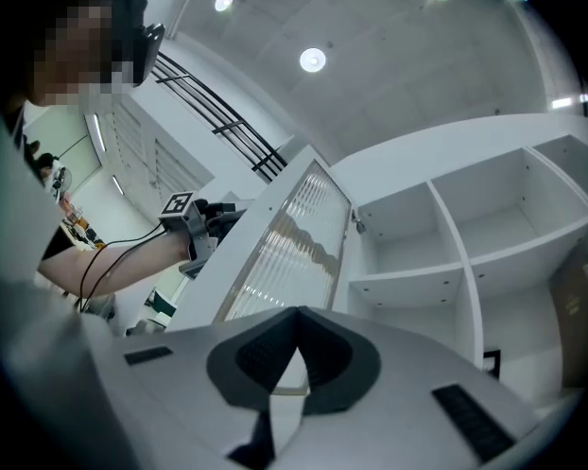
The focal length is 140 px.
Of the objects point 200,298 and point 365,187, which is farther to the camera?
point 365,187

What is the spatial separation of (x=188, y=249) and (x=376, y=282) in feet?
1.30

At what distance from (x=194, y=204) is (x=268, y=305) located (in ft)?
0.68

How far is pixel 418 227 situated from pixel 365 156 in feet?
4.72

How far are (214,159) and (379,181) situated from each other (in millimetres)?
1656

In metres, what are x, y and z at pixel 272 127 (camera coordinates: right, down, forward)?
(-0.500, -2.494, 2.830)

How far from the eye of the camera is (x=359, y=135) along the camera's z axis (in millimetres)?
3677

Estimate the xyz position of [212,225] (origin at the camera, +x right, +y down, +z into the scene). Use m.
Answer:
(-0.145, -0.017, 0.233)

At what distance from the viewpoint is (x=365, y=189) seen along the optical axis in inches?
41.65

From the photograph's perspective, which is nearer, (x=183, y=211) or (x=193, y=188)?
(x=183, y=211)

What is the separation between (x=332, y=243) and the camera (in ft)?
1.16

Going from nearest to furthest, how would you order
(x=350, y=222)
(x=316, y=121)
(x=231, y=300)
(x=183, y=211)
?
(x=231, y=300) → (x=183, y=211) → (x=350, y=222) → (x=316, y=121)

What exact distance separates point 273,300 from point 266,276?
40mm

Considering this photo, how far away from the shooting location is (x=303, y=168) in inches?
14.56

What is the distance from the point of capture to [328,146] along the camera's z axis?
12.326 feet

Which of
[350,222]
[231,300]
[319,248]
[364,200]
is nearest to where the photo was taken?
[231,300]

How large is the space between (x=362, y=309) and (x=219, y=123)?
2.71 m

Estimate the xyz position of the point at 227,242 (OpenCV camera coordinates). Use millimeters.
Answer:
(-96, 11, 194)

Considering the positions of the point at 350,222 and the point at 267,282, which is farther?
the point at 350,222

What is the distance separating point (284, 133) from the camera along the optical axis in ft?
10.01

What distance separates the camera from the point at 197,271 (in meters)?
0.19

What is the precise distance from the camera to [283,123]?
9.753ft

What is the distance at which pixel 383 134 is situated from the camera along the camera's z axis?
3342mm
